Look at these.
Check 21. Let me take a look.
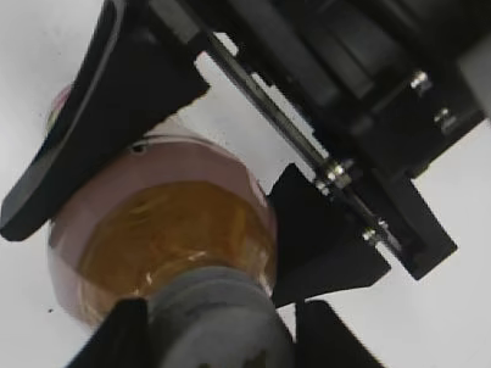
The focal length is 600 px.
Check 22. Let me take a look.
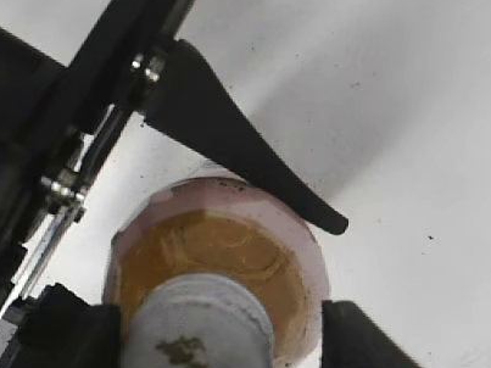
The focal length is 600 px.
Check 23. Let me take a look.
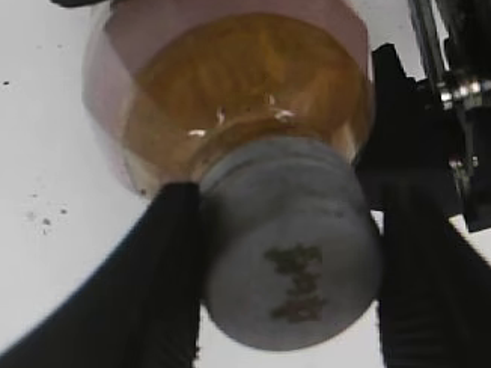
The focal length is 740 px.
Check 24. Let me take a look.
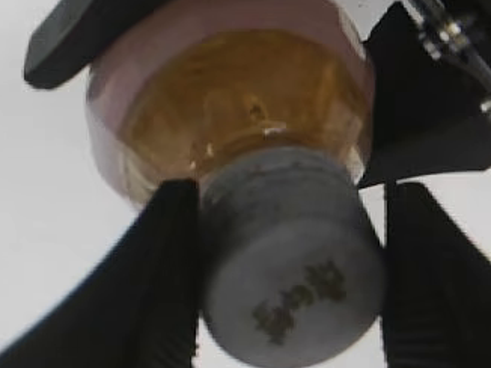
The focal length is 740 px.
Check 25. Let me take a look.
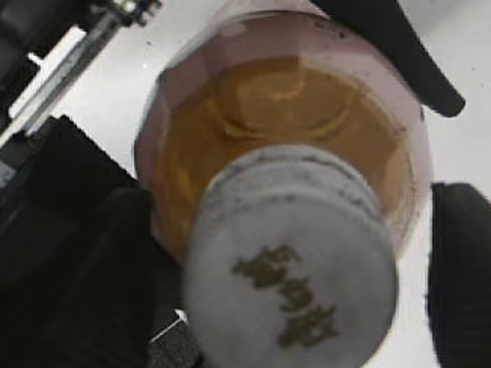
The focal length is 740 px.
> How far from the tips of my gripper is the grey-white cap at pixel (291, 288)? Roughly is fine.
2 cm
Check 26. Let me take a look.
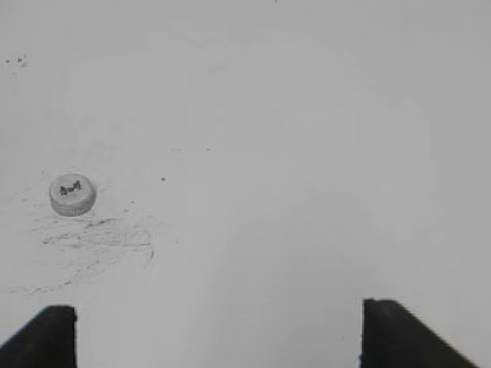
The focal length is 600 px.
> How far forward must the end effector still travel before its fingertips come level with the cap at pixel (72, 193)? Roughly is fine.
29 cm
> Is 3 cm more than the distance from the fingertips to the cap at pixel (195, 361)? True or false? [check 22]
true
